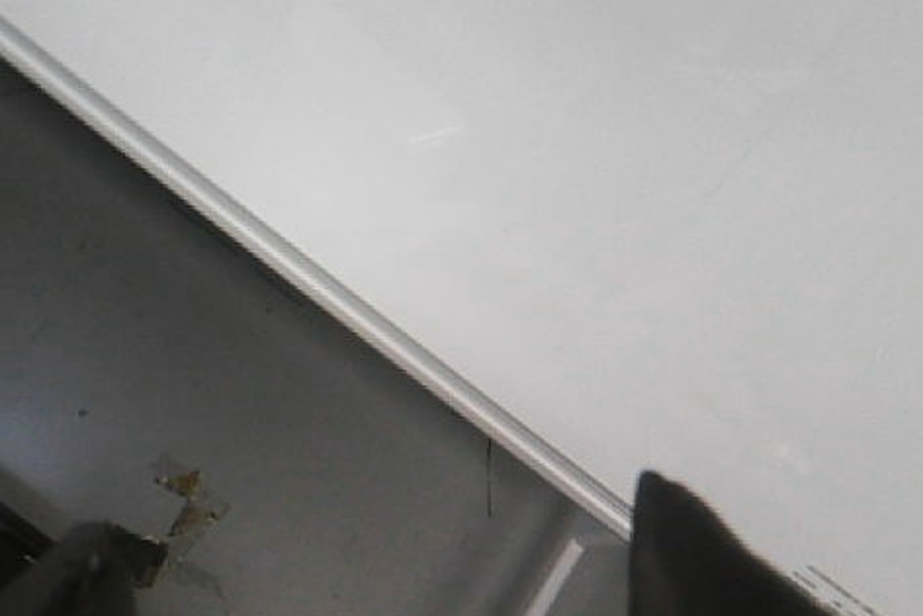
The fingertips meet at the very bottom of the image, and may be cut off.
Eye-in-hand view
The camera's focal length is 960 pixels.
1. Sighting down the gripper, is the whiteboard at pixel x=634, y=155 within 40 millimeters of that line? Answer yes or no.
No
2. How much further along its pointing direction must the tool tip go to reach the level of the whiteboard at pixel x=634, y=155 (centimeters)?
25.4 centimeters
